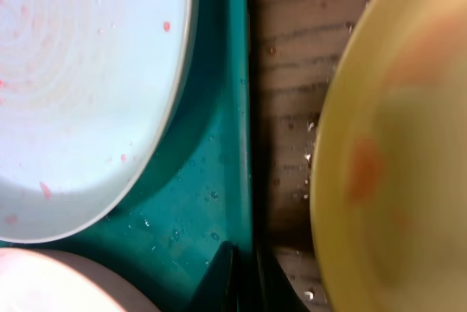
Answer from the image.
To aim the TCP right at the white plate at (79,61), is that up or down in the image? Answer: up
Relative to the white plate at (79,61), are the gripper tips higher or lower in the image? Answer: lower
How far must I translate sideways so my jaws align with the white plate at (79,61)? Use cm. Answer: left: 6.4 centimeters
